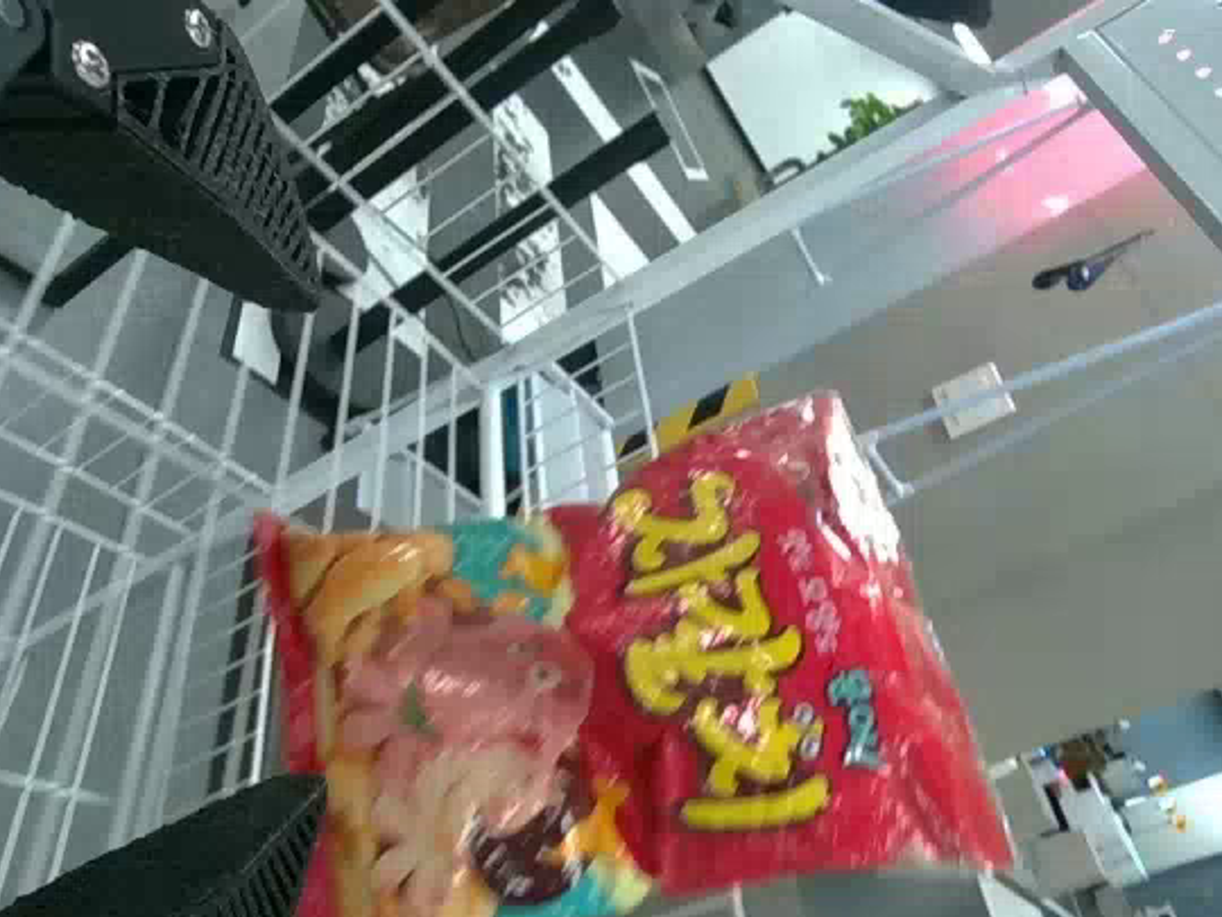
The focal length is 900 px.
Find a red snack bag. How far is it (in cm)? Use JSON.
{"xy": [777, 714], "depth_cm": 26.6}
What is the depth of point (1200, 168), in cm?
34.2
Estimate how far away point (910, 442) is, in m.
1.62
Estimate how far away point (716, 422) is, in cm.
189.2
